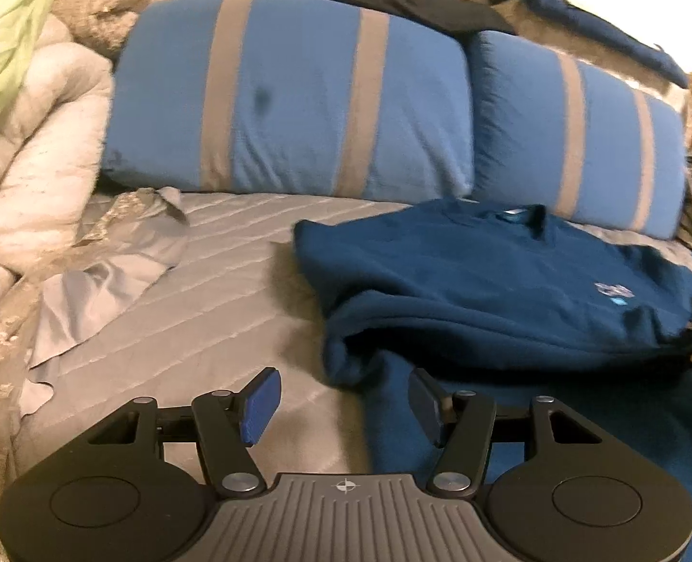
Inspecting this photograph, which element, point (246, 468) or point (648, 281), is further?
point (648, 281)

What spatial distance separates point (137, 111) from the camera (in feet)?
1.227

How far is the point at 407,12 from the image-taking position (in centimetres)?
42.9

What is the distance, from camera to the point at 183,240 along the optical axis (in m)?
0.359

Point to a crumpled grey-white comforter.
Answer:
[27, 176]

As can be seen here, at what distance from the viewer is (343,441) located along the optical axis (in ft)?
0.611

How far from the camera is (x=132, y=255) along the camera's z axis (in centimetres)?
30.2

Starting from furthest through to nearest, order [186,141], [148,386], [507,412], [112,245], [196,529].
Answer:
[186,141] > [112,245] > [148,386] > [507,412] > [196,529]

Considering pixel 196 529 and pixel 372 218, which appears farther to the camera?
pixel 372 218

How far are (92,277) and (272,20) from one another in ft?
1.285

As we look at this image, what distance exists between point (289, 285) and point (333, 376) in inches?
4.52

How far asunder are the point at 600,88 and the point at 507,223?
35.4cm

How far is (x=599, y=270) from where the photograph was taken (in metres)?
0.380

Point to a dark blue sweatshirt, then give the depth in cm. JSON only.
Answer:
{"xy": [492, 281], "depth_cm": 31.4}

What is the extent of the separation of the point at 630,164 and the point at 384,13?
49.6 centimetres

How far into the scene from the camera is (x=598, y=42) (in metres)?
0.461

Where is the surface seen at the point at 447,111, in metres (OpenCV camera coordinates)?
(0.145, -0.245, 0.459)

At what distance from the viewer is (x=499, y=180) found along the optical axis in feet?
1.618

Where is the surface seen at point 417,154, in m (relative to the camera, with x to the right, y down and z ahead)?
(0.098, -0.175, 0.468)
